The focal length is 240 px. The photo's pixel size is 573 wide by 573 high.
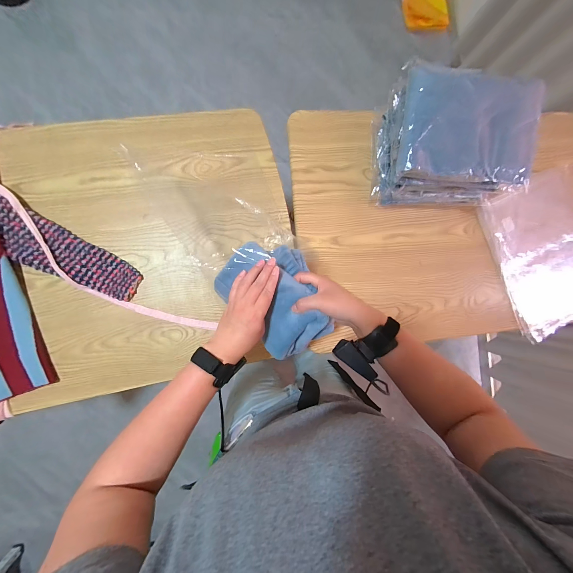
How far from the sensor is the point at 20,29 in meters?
1.233

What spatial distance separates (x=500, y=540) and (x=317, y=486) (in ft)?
0.380

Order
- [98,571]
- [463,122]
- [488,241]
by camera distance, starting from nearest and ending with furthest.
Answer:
[98,571], [463,122], [488,241]

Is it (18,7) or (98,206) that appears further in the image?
(18,7)

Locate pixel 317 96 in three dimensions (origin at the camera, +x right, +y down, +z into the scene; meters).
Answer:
(0.171, -1.032, 1.323)

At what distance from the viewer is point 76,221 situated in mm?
527

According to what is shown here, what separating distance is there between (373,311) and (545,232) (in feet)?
2.149

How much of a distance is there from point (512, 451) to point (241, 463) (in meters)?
0.251

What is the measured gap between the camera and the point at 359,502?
183 millimetres

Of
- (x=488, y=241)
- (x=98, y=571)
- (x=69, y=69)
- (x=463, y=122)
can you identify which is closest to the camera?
(x=98, y=571)

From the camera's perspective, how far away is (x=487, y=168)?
0.459 meters

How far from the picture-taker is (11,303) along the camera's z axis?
19.78 inches

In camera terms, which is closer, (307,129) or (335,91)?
(307,129)

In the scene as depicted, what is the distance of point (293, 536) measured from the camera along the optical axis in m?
0.167

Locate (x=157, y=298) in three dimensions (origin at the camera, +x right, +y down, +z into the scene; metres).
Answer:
(-0.291, 0.027, 0.548)

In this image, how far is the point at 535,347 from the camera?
1203 millimetres

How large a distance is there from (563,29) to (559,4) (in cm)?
8.8

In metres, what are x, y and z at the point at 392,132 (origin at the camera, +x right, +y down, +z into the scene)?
(0.221, -0.319, 0.505)

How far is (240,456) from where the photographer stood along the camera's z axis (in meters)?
0.232

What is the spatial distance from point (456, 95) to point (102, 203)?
729 mm

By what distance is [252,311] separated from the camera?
0.352 m

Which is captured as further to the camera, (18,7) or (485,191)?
(18,7)

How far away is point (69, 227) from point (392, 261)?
2.456ft
